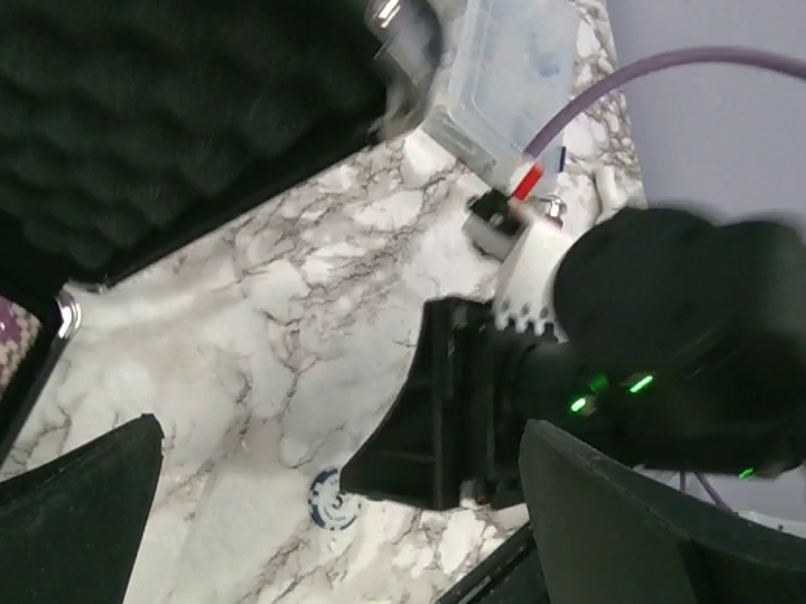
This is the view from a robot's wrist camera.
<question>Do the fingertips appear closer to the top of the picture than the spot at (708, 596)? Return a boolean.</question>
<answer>True</answer>
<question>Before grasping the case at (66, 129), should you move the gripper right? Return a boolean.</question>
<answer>False</answer>
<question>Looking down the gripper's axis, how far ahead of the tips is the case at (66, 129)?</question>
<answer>9.1 centimeters</answer>
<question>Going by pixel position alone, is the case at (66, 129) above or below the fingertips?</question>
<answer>Above</answer>
